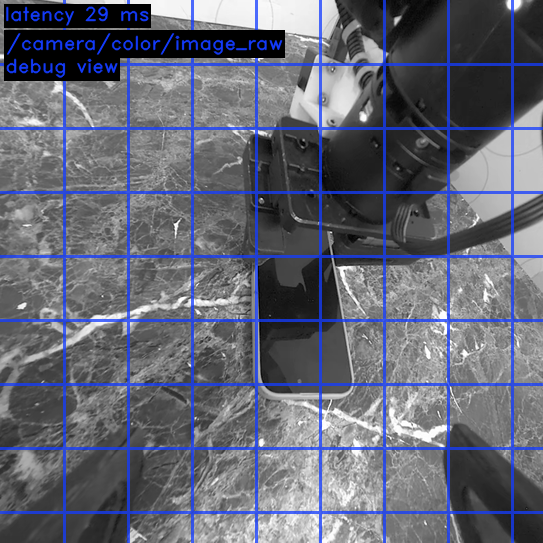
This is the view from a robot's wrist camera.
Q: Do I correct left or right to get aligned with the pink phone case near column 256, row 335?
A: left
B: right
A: A
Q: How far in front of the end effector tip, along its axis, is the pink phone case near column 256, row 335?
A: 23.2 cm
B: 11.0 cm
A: B
